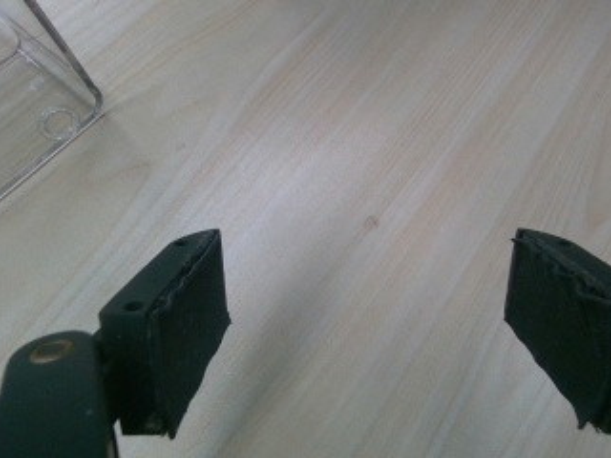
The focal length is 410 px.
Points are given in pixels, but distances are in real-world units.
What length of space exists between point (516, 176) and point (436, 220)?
0.045m

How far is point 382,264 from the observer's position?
0.540 feet

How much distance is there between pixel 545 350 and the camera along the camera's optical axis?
80 mm

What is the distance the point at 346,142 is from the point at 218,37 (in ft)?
0.254

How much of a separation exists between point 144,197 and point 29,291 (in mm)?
52

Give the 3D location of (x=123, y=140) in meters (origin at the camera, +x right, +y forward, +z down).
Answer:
(-0.075, 0.173, -0.036)

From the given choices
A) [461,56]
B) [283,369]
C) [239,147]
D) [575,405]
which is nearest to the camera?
[575,405]

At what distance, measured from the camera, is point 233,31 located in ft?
0.633

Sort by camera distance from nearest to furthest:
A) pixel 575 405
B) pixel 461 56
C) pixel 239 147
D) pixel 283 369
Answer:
pixel 575 405
pixel 283 369
pixel 239 147
pixel 461 56

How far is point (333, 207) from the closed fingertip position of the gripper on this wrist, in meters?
0.061

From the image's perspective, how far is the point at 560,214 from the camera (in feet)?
0.580

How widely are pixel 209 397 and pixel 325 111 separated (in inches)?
4.93

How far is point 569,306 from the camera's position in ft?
0.238

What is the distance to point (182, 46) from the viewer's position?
0.188 m

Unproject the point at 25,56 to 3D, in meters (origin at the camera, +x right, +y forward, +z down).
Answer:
(-0.118, 0.180, -0.073)

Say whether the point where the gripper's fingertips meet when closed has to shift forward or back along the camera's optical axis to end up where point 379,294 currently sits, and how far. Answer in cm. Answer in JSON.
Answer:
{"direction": "forward", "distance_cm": 4.9}

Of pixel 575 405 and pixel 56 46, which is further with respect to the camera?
pixel 56 46

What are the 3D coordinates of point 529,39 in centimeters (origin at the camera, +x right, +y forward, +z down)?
(11.5, 20.6, -9.8)

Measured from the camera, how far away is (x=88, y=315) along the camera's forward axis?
0.496 ft

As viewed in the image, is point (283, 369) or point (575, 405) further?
point (283, 369)

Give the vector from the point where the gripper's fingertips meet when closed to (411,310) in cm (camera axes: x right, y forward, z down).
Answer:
(2.5, 4.8, 2.5)

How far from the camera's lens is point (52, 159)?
0.168m

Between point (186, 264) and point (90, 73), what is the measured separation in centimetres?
14.1

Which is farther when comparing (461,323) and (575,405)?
(461,323)

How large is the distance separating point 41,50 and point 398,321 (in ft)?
0.617

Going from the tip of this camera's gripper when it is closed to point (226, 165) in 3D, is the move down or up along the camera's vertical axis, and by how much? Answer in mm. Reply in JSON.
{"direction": "up", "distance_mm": 33}

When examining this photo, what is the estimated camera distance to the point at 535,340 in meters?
0.083
